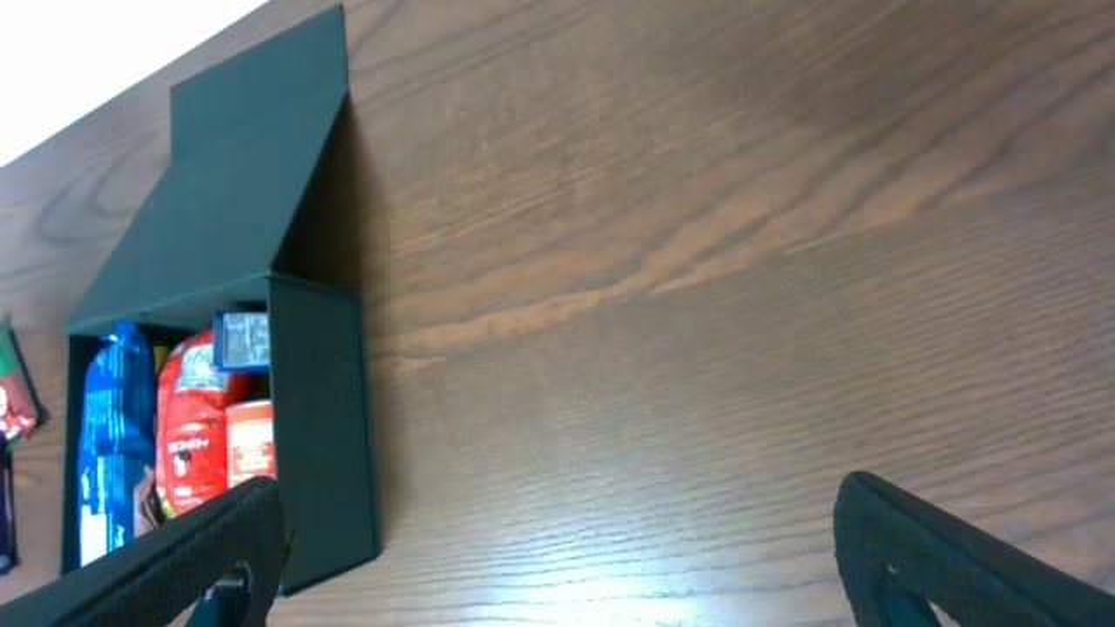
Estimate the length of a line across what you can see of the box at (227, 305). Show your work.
Physical size ≈ 20.7 cm
Endpoints: (72, 316), (357, 296)
Apparent size = √((357 - 72)² + (316 - 296)²) = 286 px
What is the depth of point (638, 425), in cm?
31.9
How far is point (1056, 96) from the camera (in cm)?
26.7
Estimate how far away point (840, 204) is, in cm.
29.5
